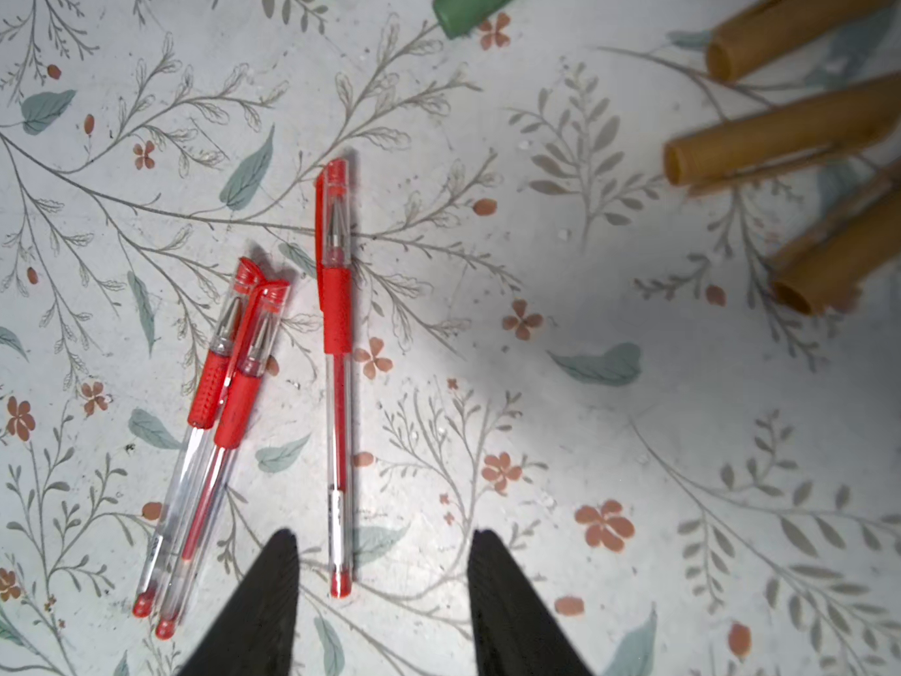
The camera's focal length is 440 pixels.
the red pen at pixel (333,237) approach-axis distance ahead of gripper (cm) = 8.8
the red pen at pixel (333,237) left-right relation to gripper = left
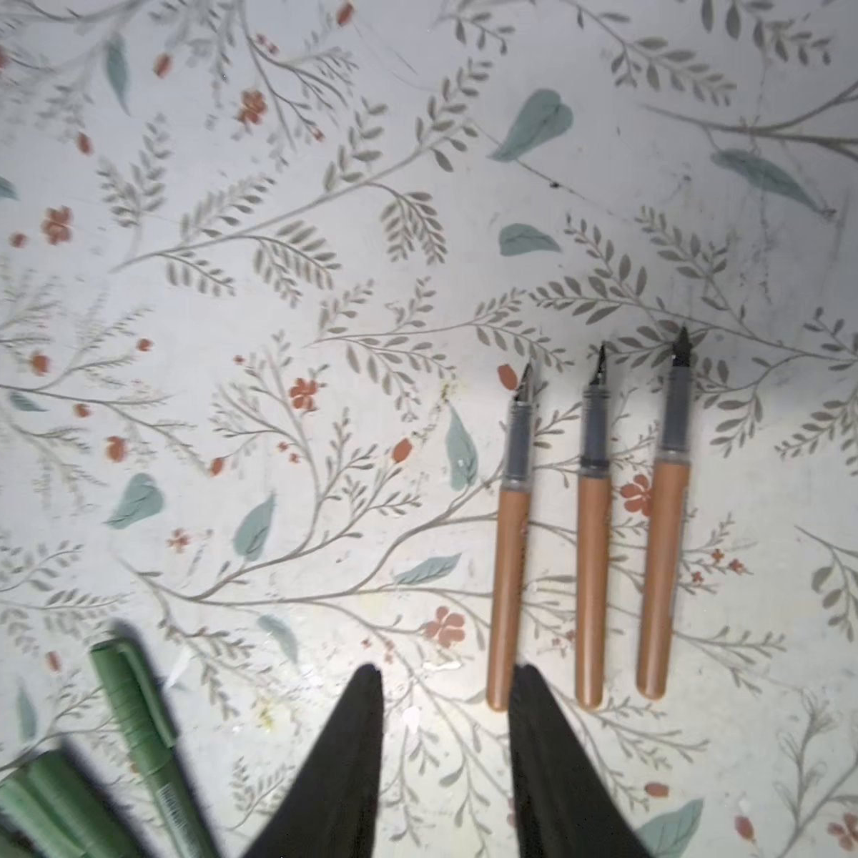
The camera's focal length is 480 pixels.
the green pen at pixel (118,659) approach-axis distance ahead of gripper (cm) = 8.4
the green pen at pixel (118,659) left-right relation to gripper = left
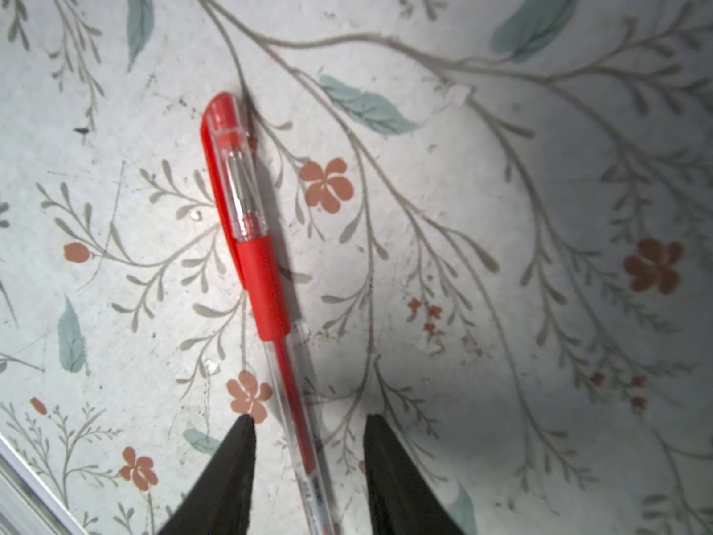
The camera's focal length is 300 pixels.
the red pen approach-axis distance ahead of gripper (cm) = 2.3
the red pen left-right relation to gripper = left
